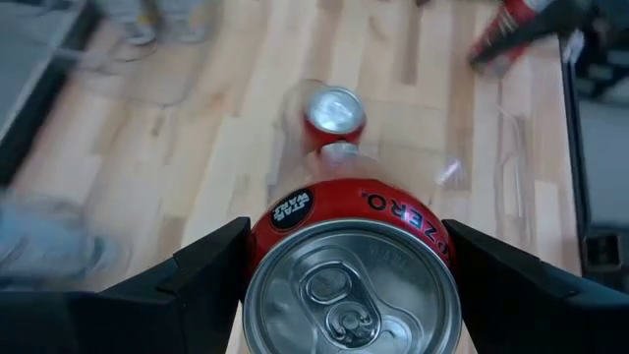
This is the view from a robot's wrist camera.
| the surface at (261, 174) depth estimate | 16.5 inches |
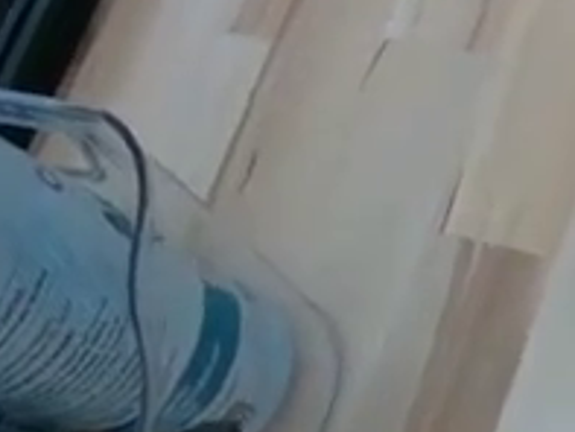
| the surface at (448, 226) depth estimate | 11.4 inches |
